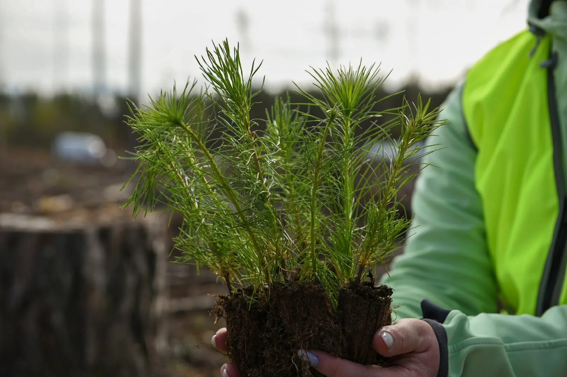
1. Depth to the soil clump at (302, 325), please. Use cm. Just the number.
59.6
2. Checking: how far is the soil clump at (302, 325) from the surface at (240, 161)? Use cm. Just the number.
13.4
3. Give the depth of the surface at (279, 302) relative to the camera. Use cm. Just the number.
60.2
4. Find the depth of the surface at (240, 161). Use cm. Just the number.
60.7
5. Work out how far the surface at (381, 189) is from the camera's viewpoint. Use cm. Just the number.
61.5
6. What depth does the camera see the surface at (330, 254) at? Use cm. Just the number.
62.2
7. Judging from the image, how far is the surface at (330, 254) from the surface at (381, 189)? Use cm. Just the number.
6.5
